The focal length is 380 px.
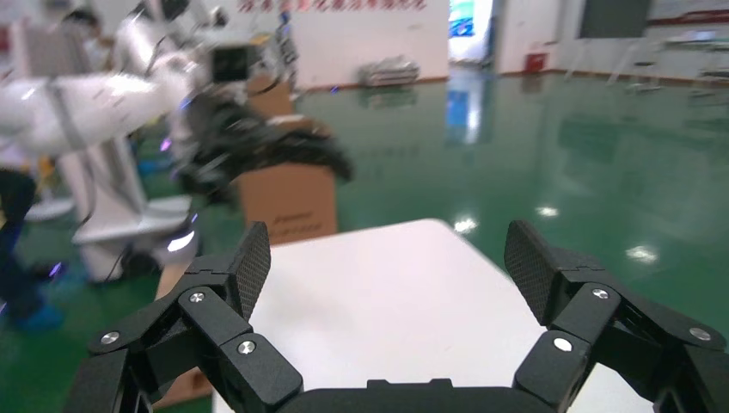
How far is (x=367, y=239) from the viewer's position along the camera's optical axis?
3.095 ft

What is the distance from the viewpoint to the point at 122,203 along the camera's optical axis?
2.016 m

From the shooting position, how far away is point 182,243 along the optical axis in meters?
2.149

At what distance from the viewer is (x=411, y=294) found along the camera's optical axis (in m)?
0.748

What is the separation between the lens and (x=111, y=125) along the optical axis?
0.546 meters

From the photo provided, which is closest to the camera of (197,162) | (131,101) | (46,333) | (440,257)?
(197,162)

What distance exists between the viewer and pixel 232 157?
0.347 meters

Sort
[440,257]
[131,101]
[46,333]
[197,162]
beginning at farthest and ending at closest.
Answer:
[46,333]
[440,257]
[131,101]
[197,162]

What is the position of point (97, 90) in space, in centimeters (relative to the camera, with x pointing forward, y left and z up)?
(52.9, 38.4, 17.1)

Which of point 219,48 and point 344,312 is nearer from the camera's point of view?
point 219,48

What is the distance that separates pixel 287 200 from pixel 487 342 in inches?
47.23

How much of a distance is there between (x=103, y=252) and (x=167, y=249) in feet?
1.010

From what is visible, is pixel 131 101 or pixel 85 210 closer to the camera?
pixel 131 101

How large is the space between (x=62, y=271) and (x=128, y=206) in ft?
2.035

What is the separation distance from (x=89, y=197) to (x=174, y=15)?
3.336 feet

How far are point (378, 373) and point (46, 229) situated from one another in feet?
10.425

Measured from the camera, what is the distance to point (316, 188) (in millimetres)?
1681

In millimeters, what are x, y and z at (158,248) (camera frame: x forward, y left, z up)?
(2102, 1175, -212)

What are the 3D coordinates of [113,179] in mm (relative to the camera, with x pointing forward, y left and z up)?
(1958, 1332, 165)

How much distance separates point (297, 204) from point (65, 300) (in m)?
1.369

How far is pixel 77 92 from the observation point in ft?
1.708

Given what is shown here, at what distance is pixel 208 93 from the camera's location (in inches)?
16.08
